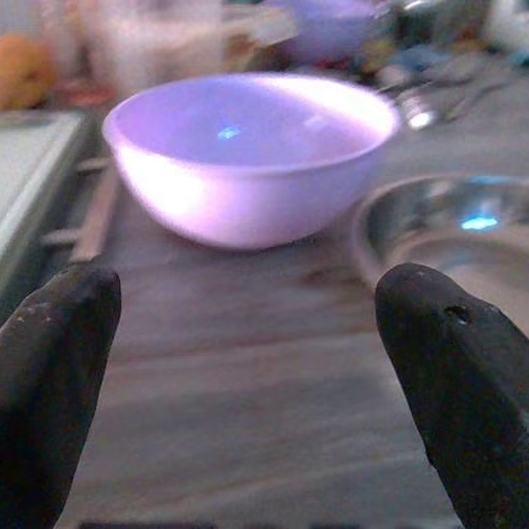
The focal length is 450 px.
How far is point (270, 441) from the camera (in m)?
0.144
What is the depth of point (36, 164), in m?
0.277
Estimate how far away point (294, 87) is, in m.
0.267
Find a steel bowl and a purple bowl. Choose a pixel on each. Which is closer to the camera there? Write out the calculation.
Steel bowl: at (471, 233), depth ≈ 21.3 cm
Purple bowl: at (250, 155), depth ≈ 26.3 cm
Depths: 21.3 < 26.3
Closer: steel bowl
